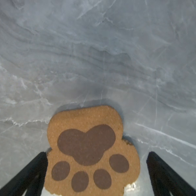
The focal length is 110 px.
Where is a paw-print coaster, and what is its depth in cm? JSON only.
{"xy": [89, 149], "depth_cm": 13.0}
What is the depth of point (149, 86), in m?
0.14
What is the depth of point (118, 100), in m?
0.14
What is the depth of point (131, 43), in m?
0.14
